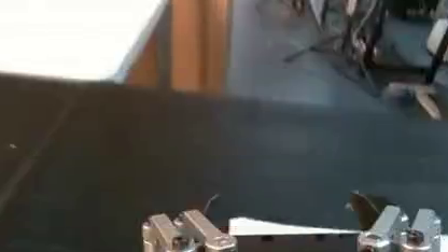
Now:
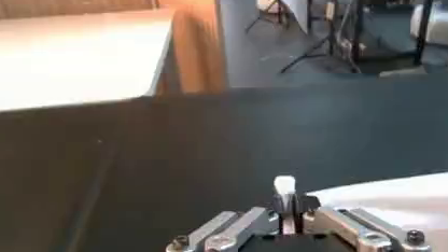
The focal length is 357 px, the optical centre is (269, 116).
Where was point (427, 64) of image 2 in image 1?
[438, 84]
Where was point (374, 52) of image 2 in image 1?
[386, 59]
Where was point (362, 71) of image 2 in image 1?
[370, 77]
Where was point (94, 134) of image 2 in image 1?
[9, 132]
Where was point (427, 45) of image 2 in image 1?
[442, 64]
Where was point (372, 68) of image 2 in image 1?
[381, 76]
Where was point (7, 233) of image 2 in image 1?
out of view
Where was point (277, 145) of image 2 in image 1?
[284, 214]
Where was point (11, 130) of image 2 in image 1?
out of view
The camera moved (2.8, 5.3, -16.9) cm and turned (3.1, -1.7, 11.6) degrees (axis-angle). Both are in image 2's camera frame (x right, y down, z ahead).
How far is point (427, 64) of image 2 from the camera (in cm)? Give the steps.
Match in image 1: (438, 84)
Lens distortion: small
With the camera's turn undone = (438, 84) rotated by (-3.1, 1.7, -11.6) degrees = (442, 68)
Disparity in x = 442 - 427 = 15 px
Pixels from centre = 442 - 269 = 173 px
Depth = (focal length * move right - pixels from centre * move ahead) / disparity = (357 * 2.8 - 173 * (-16.9)) / 15 = (999.6 - (-2923.7)) / 15 = 3923.3 / 15 = 261.6 cm
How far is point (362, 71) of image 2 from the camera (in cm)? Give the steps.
Match in image 1: (370, 77)
Lens distortion: small
With the camera's turn undone = (370, 77) rotated by (-3.1, 1.7, -11.6) degrees = (373, 75)
Disparity in x = 373 - 362 = 11 px
Pixels from centre = 373 - 269 = 104 px
Depth = (focal length * move right - pixels from centre * move ahead) / disparity = (357 * 2.8 - 104 * (-16.9)) / 11 = (999.6 - (-1757.6)) / 11 = 2757.2 / 11 = 250.7 cm
